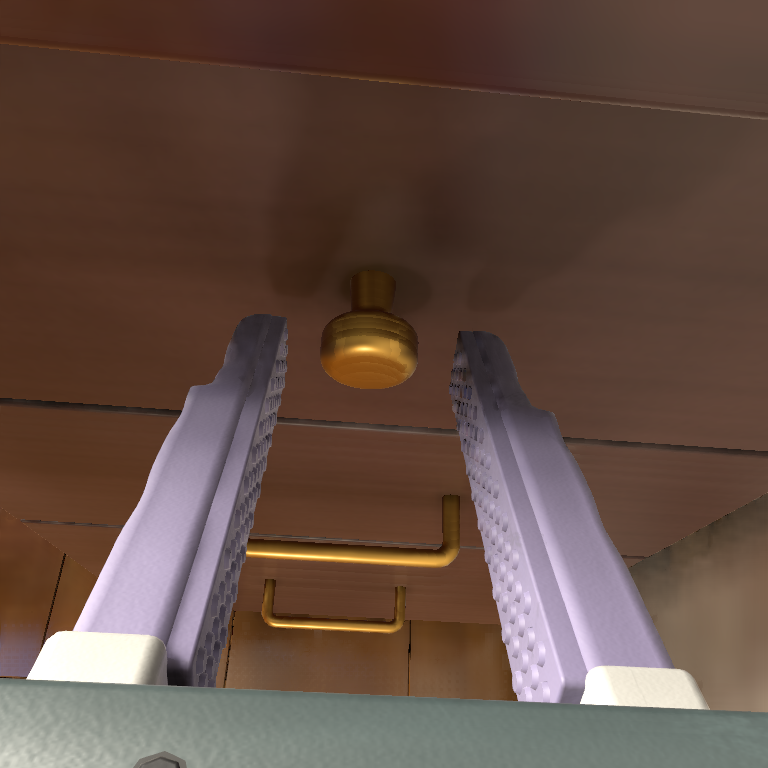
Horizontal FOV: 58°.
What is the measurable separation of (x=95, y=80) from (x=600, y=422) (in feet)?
0.632

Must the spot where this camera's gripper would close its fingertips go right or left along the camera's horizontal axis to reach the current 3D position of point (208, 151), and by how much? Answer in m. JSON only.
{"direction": "left", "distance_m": 0.032}

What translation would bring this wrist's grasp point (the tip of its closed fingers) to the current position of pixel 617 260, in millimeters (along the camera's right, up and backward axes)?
(60, 22, 2)

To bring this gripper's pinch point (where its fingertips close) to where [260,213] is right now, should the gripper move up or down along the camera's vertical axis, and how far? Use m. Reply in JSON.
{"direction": "up", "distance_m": 0.031}

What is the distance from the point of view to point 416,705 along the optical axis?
6.0 cm

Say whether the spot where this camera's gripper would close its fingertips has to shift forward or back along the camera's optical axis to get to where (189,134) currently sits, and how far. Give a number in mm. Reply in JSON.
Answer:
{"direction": "back", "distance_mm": 32}

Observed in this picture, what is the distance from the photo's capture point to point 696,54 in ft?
0.300

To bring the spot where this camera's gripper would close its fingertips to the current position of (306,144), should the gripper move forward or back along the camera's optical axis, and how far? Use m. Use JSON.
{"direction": "back", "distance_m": 0.031}

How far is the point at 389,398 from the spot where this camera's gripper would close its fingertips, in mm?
71

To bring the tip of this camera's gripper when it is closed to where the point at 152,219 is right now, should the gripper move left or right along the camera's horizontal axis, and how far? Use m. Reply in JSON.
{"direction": "left", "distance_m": 0.050}

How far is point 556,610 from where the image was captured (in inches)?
3.41

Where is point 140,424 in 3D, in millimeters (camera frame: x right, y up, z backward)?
(-94, -16, -266)

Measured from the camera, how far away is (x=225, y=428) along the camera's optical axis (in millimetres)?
115

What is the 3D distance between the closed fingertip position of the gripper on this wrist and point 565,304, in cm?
5.6

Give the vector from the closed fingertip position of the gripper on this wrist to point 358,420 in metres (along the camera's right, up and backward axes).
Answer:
(-0.006, -0.021, -0.087)

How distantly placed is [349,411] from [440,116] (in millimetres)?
135

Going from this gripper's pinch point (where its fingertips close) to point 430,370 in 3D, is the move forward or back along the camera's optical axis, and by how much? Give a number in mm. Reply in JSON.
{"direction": "forward", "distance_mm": 50}

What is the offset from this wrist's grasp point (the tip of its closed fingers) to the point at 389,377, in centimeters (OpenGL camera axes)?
(0.5, -0.6, 0.0)

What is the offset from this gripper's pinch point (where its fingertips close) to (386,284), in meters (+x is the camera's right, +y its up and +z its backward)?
(0.004, 0.018, -0.005)

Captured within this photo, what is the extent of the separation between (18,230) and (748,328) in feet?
0.627
